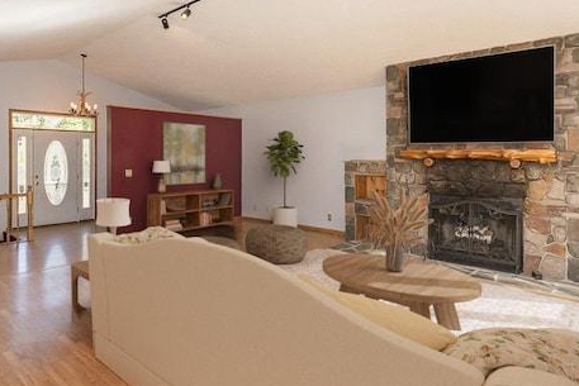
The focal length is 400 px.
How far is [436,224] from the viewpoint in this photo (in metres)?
5.76

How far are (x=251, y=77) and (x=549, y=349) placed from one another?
6.52m

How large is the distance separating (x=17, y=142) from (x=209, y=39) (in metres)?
4.36

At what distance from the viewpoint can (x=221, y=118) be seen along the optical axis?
763cm

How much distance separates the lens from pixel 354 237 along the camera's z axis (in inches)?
272

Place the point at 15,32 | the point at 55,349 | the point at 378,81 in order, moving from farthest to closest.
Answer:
the point at 378,81
the point at 15,32
the point at 55,349

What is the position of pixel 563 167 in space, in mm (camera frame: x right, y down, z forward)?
(3036, -296, 4832)

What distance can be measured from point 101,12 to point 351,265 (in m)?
3.76

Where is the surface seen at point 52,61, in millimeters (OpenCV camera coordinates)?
(-4720, -2624, 7431)

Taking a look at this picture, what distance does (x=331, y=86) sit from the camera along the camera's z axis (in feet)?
22.8

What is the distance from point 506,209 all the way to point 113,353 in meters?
4.68

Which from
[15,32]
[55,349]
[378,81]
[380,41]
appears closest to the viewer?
[55,349]

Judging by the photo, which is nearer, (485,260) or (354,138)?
(485,260)

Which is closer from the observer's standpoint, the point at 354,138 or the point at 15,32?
the point at 15,32

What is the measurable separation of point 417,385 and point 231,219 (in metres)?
6.52

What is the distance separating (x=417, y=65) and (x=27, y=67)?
6.86 meters

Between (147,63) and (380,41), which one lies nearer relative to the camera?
(380,41)

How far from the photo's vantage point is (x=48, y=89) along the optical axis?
7.35 m

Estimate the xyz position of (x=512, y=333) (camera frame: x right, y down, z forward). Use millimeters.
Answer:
(629, 399, 1235)

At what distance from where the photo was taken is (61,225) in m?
7.73

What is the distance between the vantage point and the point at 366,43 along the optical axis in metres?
5.27

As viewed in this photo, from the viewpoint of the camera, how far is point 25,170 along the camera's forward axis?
723cm

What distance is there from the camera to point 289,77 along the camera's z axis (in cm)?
681
